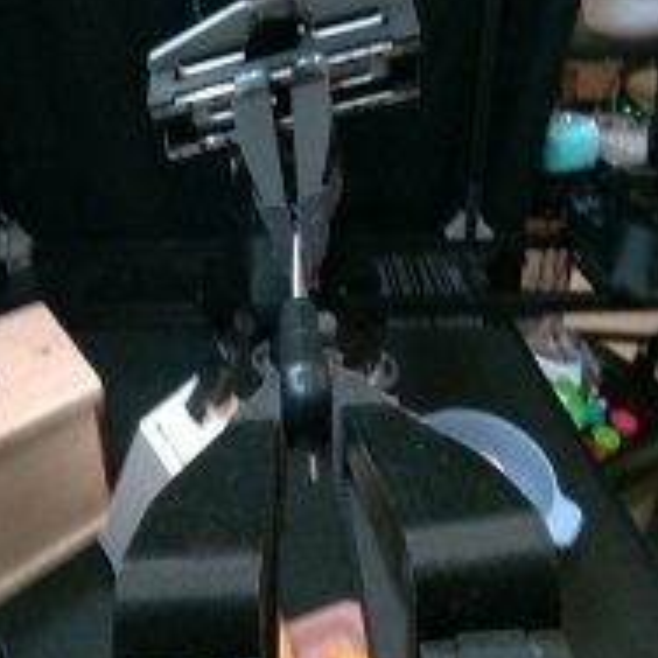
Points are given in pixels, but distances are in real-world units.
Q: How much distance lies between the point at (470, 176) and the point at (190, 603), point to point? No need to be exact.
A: 81 cm
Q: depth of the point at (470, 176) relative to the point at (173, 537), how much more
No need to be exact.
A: 75 cm
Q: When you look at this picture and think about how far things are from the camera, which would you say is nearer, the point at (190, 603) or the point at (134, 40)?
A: the point at (190, 603)
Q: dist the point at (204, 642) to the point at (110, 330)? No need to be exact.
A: 64 cm
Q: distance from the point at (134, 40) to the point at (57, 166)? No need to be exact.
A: 19 cm
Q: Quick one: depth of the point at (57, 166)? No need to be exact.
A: 80 cm
